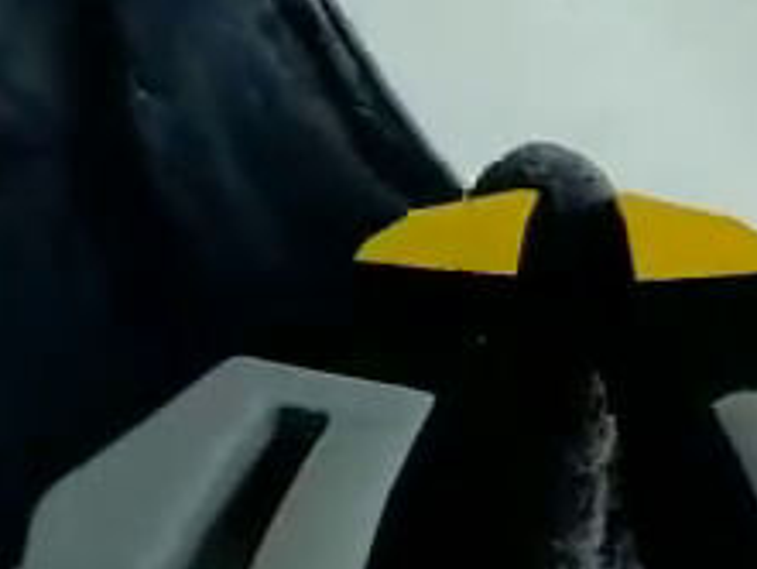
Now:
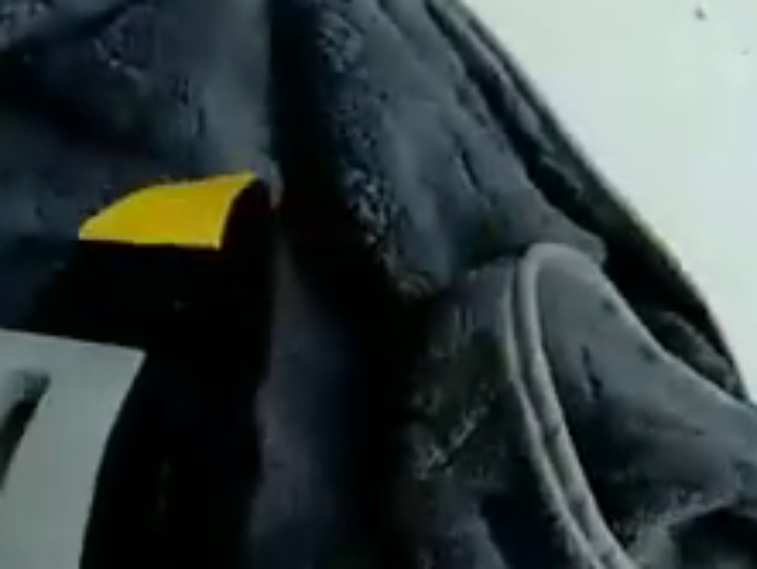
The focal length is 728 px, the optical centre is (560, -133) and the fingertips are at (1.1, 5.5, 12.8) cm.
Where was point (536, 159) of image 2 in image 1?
[349, 108]
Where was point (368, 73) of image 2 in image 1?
out of view
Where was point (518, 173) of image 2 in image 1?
[329, 120]
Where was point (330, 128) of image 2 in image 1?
[120, 44]
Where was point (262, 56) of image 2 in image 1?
out of view
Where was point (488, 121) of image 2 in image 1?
[299, 61]
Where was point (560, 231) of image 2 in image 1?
[369, 185]
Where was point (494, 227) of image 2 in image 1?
[293, 171]
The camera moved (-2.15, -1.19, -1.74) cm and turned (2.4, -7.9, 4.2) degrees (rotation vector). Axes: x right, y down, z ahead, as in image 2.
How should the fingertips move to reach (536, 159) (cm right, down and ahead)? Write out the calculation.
In image 1: (349, 108)
Lens distortion: too large to triangulate
Depth by eye: about 22.9 cm
Right of the camera: about -0.8 cm
Down from the camera: about 9.7 cm
From the fingertips = (right, down, depth) - fingertips = (-0.8, 9.7, 22.9) - (1.1, 5.5, 12.8) = (-1.9, 4.2, 10.1) cm
Would closing now pinch that exact spot? no
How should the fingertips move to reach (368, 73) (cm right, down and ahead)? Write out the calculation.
In image 1: out of view, so can't triangulate
Depth by eye: about 17.9 cm
Right of the camera: about -5.0 cm
Down from the camera: about 5.3 cm
From the fingertips = (right, down, depth) - fingertips = (-5.0, 5.3, 17.9) - (1.1, 5.5, 12.8) = (-6.1, -0.2, 5.1) cm
Would closing now pinch that exact spot? no
